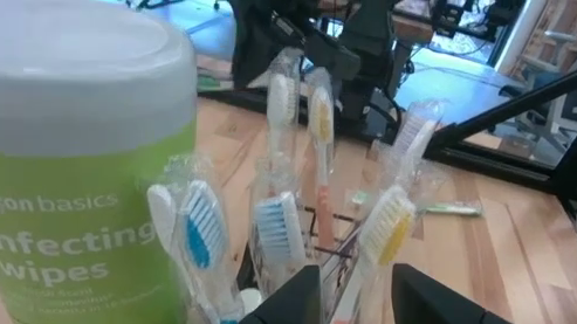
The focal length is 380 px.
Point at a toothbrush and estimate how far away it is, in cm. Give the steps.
Position in the image: (386, 227)
Opposite edges: (367, 259), (406, 193)
Size in the image = √((406 - 367)² + (259 - 193)²) = 77 px
True size ≈ 2.9 cm
Distance from the camera = focal length · true size / size in the image = 380 · 2.9 / 77 = 14.3 cm
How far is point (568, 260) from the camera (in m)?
0.472
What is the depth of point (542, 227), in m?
0.524
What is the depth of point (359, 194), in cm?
48.9
